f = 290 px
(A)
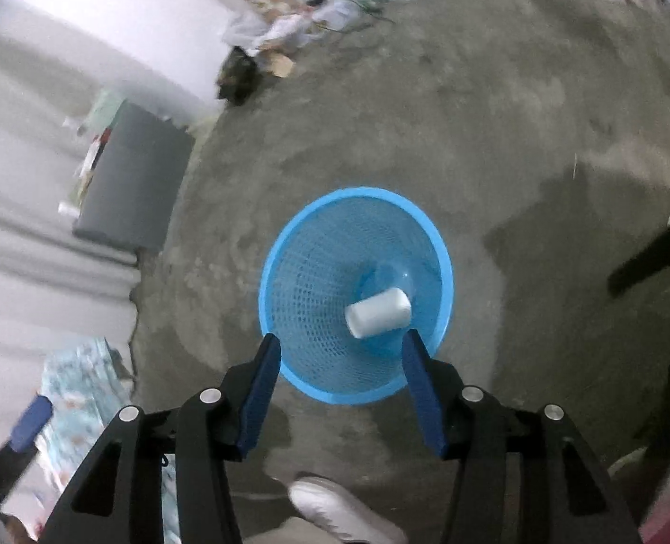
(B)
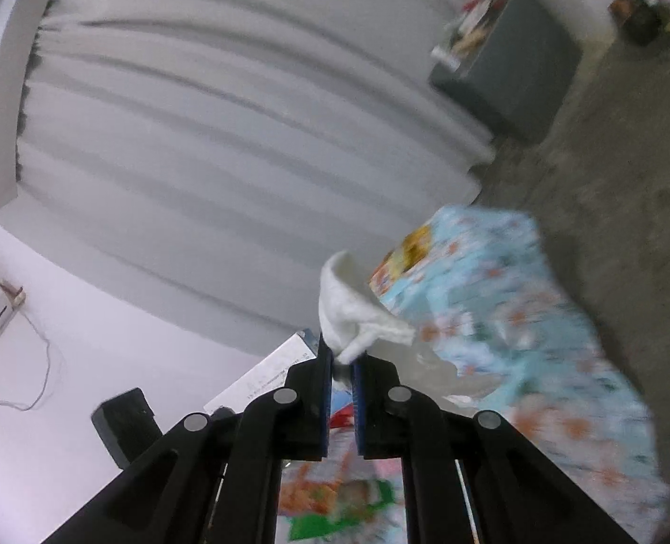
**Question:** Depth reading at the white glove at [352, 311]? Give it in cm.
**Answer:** Maybe 10.3 cm.

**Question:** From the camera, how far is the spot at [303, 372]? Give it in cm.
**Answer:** Somewhere near 9.4 cm.

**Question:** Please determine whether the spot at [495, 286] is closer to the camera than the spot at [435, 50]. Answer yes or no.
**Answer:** yes

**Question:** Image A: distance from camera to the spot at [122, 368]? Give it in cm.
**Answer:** Estimated at 103.2 cm.

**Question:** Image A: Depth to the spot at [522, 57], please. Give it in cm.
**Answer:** It's roughly 45.2 cm from the lens.

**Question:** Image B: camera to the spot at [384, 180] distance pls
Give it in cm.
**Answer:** Estimated at 110.5 cm.

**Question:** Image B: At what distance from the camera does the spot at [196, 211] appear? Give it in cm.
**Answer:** About 112.9 cm from the camera.

